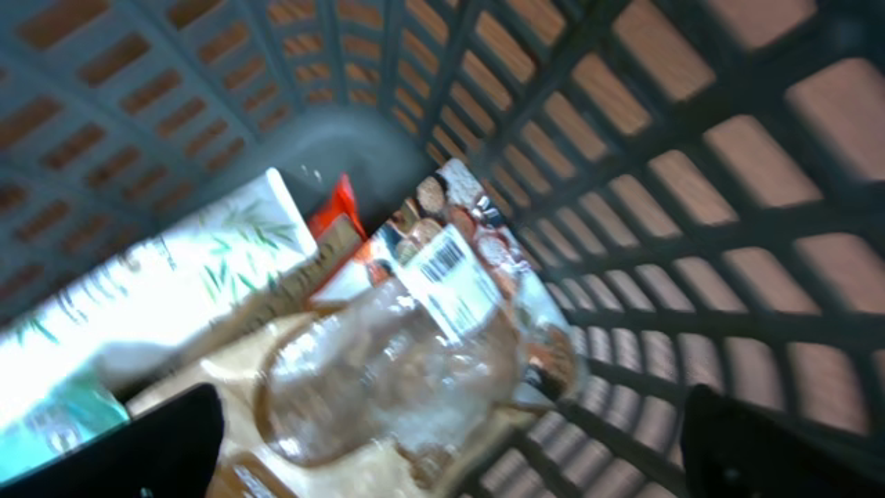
(1) How far am I from the basket near <661, 125>, measured at the fingertips (centimeters)? Leave out the unit.
Solution: 9.1
